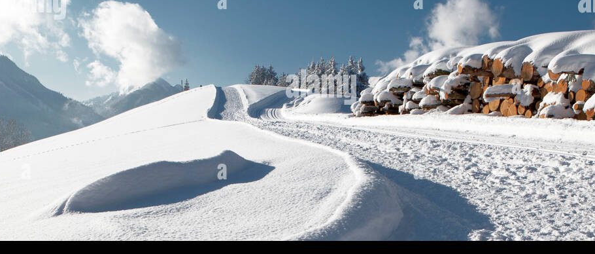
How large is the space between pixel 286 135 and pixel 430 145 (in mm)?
4155

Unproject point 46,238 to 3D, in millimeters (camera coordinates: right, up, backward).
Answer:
(-1792, -797, -2581)

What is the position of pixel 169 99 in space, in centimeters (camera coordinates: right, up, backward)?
(-1418, 310, -3886)

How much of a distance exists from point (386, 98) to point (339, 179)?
14630mm

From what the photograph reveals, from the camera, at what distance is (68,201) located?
3310mm

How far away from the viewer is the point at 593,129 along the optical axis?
279 inches

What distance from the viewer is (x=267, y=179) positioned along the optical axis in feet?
13.8

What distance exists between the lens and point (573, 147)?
6159mm

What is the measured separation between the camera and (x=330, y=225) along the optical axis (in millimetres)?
2312

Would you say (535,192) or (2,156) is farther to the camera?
(2,156)

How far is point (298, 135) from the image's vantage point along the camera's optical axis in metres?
9.74

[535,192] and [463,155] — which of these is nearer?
[535,192]

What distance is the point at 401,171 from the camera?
5.09 m

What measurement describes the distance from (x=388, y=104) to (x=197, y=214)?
15919mm

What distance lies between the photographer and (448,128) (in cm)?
1134

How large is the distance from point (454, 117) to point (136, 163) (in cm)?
1034

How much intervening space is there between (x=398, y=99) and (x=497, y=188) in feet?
46.3

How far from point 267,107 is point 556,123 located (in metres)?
25.5

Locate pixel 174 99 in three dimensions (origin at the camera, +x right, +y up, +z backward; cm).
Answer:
(-1347, 313, -3827)

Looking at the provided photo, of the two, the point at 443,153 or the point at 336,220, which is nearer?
the point at 336,220

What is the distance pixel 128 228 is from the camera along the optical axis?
2.57 m

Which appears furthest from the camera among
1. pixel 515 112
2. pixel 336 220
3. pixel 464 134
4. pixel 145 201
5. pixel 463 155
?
pixel 515 112

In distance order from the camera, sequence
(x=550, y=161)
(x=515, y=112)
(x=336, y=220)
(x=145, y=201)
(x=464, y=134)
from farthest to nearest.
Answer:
(x=515, y=112), (x=464, y=134), (x=550, y=161), (x=145, y=201), (x=336, y=220)
